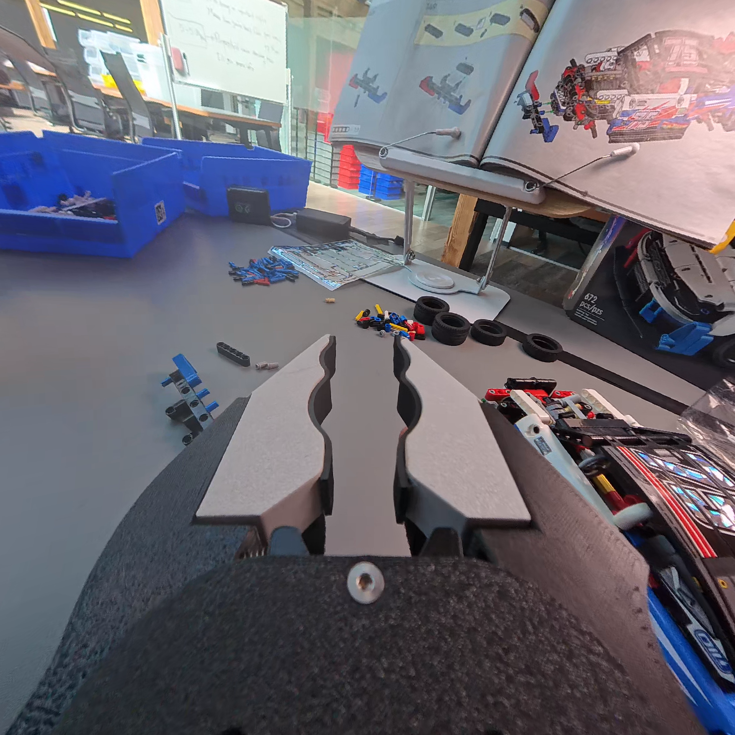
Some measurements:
How much is the distance from the small blue-black subassembly at pixel (189,397) to the grey table at pixel (99,318)? Give it in inches.
Answer: Around 7.2 inches.
What depth would a depth sensor at the camera report for the grey table at pixel (99,318)? Give it in inches.
Answer: It's about 12.1 inches away.
Depth of the small blue-black subassembly at pixel (189,397) from the viewer? Give it in inches.
Answer: The camera is 8.6 inches from the small blue-black subassembly at pixel (189,397).
